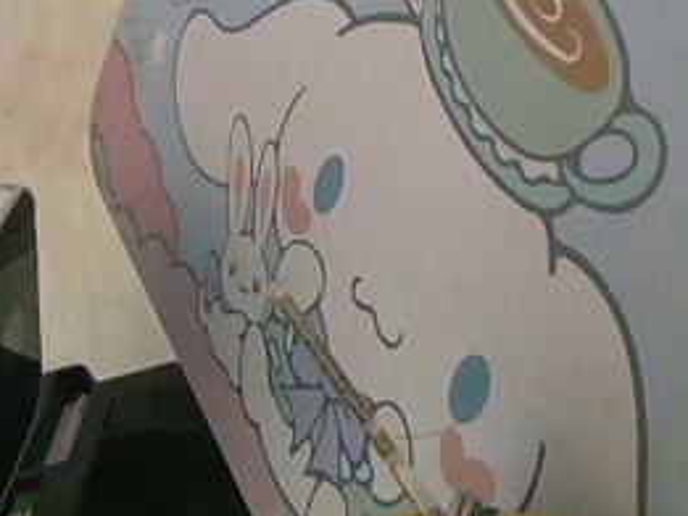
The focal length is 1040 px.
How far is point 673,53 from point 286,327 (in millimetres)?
68

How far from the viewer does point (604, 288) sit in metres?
0.092

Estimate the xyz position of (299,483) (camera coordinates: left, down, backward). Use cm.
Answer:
(0.5, 2.8, -13.5)

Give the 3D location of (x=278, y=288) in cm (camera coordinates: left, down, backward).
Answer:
(0.8, 0.4, -13.9)

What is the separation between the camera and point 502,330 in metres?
0.103

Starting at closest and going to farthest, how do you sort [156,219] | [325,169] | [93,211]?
1. [325,169]
2. [156,219]
3. [93,211]

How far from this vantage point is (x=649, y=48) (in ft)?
0.285

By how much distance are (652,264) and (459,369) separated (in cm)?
2.8

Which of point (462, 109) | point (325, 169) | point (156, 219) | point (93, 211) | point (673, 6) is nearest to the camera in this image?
point (673, 6)

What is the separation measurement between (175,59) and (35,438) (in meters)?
0.074

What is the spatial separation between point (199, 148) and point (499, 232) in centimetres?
6.9

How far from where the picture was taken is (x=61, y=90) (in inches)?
16.64

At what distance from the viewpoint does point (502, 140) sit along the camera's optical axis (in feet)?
0.337

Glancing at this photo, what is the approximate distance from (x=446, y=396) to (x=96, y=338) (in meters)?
0.297

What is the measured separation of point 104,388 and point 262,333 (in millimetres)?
66

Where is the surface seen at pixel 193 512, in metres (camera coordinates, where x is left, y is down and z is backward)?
(0.026, 0.045, -0.189)

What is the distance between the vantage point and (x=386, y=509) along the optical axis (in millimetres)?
119

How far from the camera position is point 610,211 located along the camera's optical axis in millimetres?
91

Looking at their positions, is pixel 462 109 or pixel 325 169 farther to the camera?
pixel 325 169

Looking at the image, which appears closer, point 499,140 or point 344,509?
point 499,140

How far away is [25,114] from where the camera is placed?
459 millimetres

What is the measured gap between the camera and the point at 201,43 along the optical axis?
0.159 meters

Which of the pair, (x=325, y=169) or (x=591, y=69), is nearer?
(x=591, y=69)
